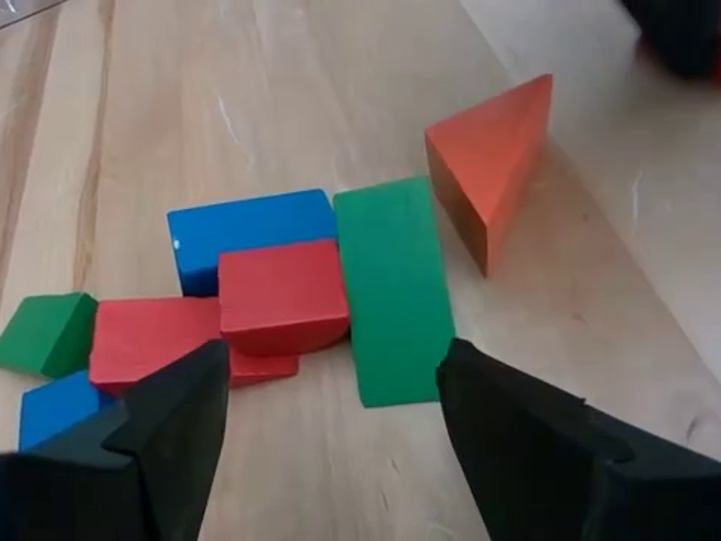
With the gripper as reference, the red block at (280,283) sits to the left.
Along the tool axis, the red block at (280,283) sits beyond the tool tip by 4.3 cm.
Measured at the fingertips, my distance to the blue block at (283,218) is 7.9 cm.
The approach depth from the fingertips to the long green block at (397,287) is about 3.8 cm.
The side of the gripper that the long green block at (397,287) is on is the right.
